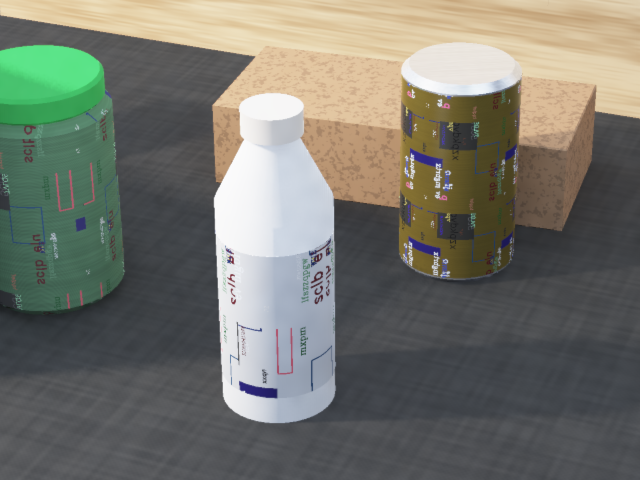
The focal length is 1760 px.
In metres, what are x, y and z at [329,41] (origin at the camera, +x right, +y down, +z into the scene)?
(0.007, -0.151, 1.333)

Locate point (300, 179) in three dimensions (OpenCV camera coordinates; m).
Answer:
(-0.009, -0.028, 0.826)

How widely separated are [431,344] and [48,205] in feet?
0.710

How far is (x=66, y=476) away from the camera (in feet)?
2.756

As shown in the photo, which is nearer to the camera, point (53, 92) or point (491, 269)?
point (53, 92)

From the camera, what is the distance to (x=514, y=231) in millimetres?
1007

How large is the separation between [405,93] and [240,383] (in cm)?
19.3

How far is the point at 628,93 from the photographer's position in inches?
49.38

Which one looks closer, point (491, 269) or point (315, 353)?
point (315, 353)

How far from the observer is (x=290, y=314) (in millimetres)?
847

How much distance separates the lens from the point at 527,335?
945mm

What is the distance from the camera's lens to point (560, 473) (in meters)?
0.838

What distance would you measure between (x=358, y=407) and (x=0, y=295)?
0.710 ft

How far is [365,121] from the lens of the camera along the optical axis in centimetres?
105.5

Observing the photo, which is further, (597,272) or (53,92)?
(597,272)

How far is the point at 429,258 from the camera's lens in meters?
0.988

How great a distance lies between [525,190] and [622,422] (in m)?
0.206

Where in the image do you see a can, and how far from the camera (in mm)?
[459,160], 953 mm
